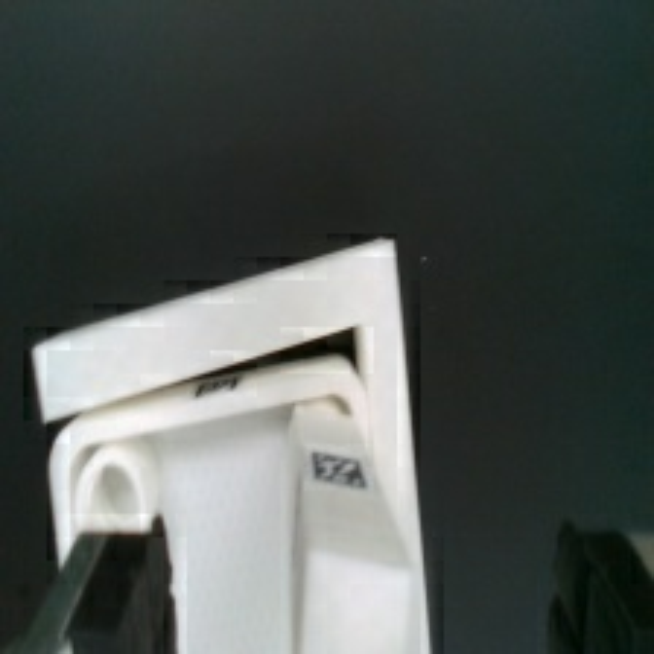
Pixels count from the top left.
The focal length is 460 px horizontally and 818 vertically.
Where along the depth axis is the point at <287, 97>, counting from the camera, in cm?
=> 24.4 cm.
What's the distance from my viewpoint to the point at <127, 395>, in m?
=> 0.218 m.
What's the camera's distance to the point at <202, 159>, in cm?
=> 24.1 cm.
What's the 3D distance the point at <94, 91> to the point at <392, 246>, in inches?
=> 6.1 in.
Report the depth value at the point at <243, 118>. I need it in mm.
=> 242 mm.
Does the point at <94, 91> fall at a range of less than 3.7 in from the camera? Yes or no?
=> No.
